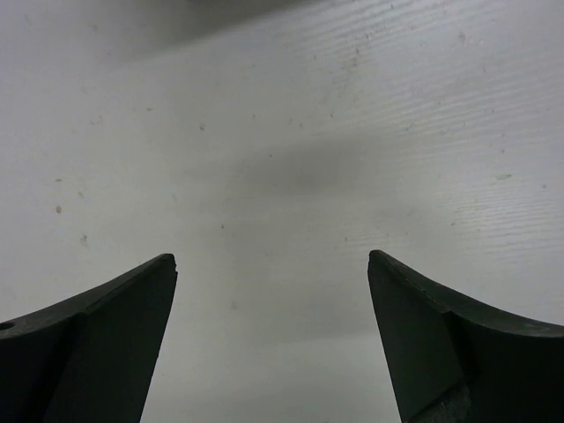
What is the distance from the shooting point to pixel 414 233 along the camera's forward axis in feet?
0.67

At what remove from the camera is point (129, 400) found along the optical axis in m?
0.10

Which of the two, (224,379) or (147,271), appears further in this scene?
(224,379)

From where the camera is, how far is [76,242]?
0.26 metres

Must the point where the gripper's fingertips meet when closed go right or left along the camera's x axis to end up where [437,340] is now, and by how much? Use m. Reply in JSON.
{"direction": "right", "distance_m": 0.042}

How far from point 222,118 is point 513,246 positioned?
0.601 feet

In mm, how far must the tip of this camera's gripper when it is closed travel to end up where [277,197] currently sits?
71

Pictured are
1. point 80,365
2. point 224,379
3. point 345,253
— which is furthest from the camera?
point 224,379

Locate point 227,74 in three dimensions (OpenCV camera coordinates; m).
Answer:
(-0.031, -0.078, 0.195)

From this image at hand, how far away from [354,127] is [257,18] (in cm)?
7.7

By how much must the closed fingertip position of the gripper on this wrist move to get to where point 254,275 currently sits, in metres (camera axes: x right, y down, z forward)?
(-0.015, 0.022, 0.087)

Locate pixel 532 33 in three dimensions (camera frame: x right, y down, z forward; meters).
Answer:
(0.118, -0.085, 0.163)

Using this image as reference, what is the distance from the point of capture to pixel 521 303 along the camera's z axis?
0.682ft

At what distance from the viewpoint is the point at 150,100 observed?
0.21m

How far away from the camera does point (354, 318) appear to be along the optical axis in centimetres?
23.3

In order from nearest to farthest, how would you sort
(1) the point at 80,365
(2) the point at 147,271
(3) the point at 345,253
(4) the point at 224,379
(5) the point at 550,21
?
1. (1) the point at 80,365
2. (2) the point at 147,271
3. (5) the point at 550,21
4. (3) the point at 345,253
5. (4) the point at 224,379

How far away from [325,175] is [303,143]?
0.02 meters

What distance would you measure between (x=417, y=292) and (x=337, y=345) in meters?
0.16

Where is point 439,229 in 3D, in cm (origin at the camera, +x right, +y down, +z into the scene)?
(9.1, 0.9, 20.2)

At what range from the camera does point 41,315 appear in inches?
3.28

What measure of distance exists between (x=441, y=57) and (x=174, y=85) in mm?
145

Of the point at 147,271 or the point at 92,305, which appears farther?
the point at 147,271

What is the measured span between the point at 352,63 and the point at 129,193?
0.16m

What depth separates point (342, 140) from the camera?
0.20 m

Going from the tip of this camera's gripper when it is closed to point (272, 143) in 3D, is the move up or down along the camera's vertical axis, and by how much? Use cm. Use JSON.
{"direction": "up", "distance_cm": 6.0}

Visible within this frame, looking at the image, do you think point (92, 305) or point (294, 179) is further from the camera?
point (294, 179)

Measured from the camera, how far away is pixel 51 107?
0.728 ft
